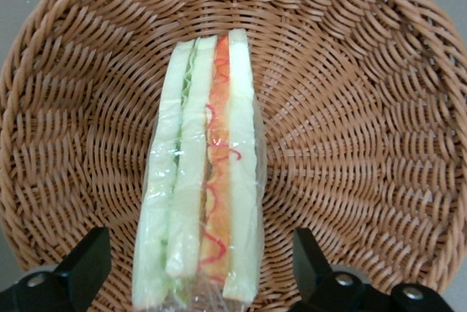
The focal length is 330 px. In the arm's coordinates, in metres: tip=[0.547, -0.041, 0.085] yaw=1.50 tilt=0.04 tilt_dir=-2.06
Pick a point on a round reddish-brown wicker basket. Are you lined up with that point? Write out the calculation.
Round reddish-brown wicker basket: at (360, 117)
Where the gripper would land: (204, 234)
Gap right in the image ≈ 0.101 m
Gap up in the image ≈ 0.050 m
Image right, in the arm's axes = (cos(yaw), sin(yaw)) = (cos(1.50), sin(1.50)) = (0.071, 0.997)
Image up, in the arm's axes = (-sin(yaw), cos(yaw)) = (-0.997, 0.071)
Move = gap right × image right + gap up × image up = 0.101 × (0.071, 0.997) + 0.050 × (-0.997, 0.071) = (-0.043, 0.104) m
Goal = tip + move = (0.547, -0.041) + (-0.043, 0.104) = (0.504, 0.063) m
Length of the move = √((-0.043)² + 0.104²) = 0.113 m
Lined up (within 0.02 m)? 0.113 ≥ 0.02, so no
